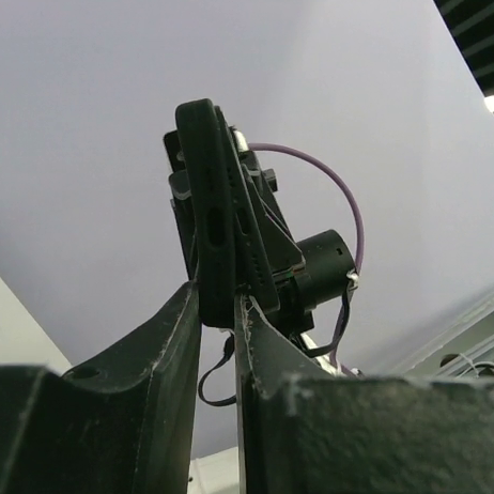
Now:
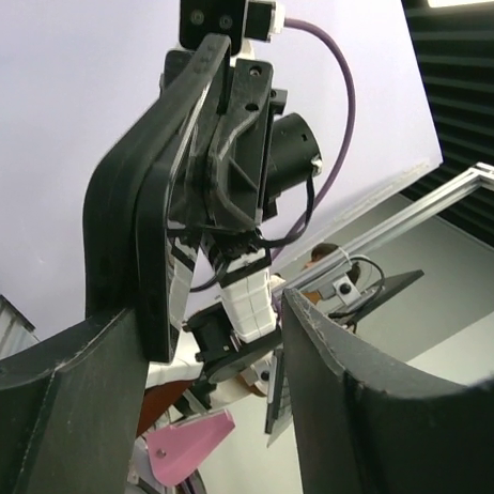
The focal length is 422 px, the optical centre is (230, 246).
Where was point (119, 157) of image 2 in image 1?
moved
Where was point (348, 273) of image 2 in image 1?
hidden
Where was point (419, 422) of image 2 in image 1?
on the gripper
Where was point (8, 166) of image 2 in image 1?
[138, 285]
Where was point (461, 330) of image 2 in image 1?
out of view
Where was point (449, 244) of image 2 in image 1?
out of view
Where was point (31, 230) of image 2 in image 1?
hidden
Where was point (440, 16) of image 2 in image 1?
out of view
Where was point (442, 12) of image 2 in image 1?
out of view
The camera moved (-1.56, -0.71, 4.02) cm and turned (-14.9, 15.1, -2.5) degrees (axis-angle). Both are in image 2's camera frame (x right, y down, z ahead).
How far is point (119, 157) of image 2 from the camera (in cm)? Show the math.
Same point in image 1: it moved, so can't triangulate
Depth by eye ≈ 11.0 cm
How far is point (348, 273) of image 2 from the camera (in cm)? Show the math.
Same point in image 1: hidden, so can't triangulate
Depth by eye ≈ 86.1 cm
